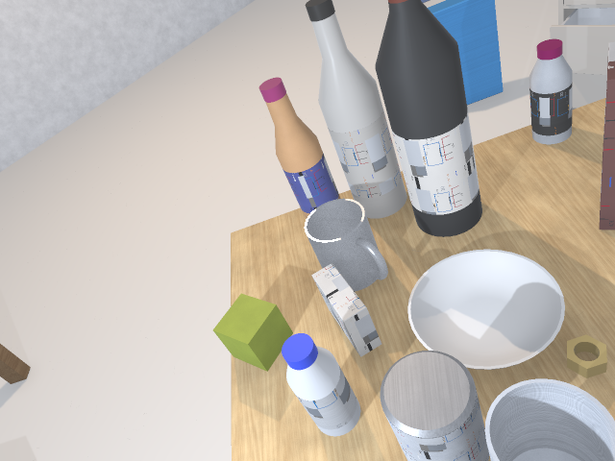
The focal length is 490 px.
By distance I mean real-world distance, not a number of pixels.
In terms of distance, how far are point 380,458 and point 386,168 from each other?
360 millimetres

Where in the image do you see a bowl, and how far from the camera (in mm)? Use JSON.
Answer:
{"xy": [486, 308], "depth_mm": 540}

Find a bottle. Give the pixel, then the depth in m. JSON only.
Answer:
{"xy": [551, 94], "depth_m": 0.651}

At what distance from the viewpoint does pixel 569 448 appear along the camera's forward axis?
0.41 meters

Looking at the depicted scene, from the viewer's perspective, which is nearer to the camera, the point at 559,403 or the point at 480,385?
the point at 559,403

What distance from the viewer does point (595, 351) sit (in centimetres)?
46.3

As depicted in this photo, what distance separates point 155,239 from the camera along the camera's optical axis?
6.550 feet

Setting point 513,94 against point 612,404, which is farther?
point 513,94

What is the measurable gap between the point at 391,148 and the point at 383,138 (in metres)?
0.03

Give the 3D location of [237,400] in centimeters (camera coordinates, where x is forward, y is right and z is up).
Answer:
(56.7, -8.0, -19.6)

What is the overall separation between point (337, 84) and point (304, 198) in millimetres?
169

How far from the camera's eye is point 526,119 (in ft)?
5.74

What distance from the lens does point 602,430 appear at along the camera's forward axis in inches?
13.47

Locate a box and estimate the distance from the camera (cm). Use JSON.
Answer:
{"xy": [347, 309], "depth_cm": 52.0}

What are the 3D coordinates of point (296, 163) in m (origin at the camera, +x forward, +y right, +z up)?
(0.648, -0.015, 0.088)

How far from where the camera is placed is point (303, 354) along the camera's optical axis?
16.92 inches

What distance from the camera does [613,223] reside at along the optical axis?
1.821 ft

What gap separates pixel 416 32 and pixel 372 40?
2.39m

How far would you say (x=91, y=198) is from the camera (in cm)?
246.5

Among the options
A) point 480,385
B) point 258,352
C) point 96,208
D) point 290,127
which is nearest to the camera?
point 480,385
